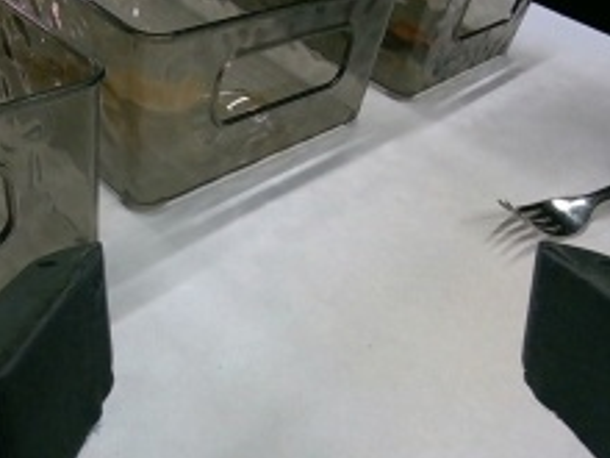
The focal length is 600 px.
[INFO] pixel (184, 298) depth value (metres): 0.213
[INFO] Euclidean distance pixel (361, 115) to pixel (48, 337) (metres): 0.285
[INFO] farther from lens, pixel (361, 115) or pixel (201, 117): pixel (361, 115)
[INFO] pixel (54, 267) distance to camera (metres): 0.087
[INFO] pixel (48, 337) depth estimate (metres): 0.074
